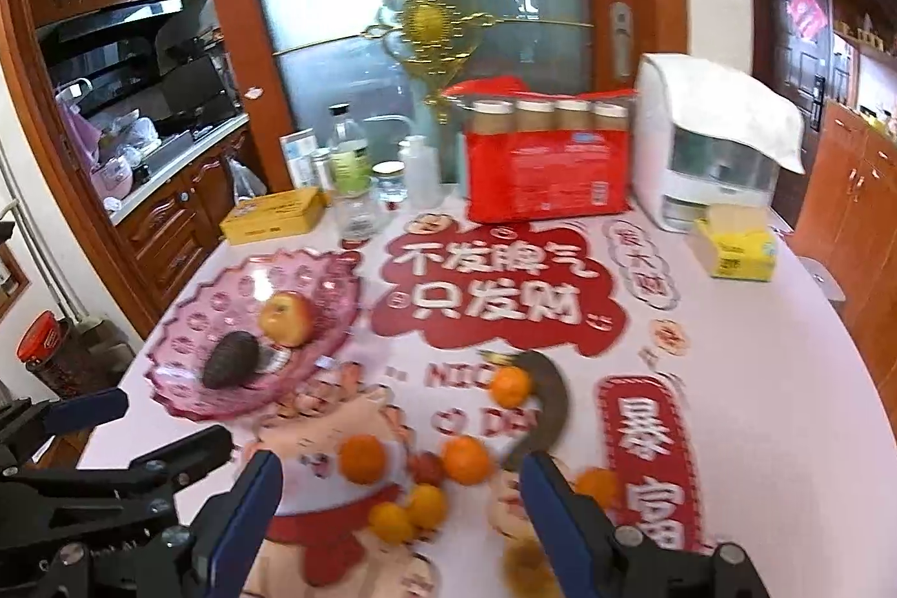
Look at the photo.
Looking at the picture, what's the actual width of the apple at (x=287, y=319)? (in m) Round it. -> 0.07
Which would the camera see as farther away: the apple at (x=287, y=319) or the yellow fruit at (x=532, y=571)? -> apple
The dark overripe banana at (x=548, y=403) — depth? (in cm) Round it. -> 34
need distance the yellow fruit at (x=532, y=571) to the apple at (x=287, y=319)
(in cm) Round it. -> 36
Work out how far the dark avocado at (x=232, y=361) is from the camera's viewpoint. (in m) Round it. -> 0.41
